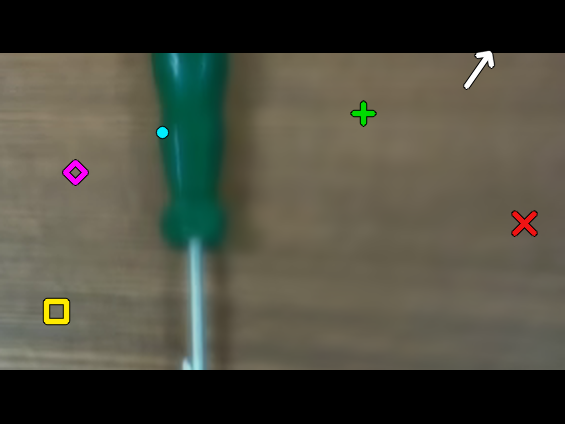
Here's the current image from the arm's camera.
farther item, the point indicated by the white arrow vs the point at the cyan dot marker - the point indicated by the white arrow
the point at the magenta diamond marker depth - 156 millimetres
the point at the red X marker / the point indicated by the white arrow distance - 50 millimetres
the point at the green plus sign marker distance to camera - 173 millimetres
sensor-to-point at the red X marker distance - 162 millimetres
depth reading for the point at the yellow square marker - 140 millimetres
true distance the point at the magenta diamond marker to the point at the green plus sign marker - 75 millimetres
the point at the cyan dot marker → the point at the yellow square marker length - 50 millimetres
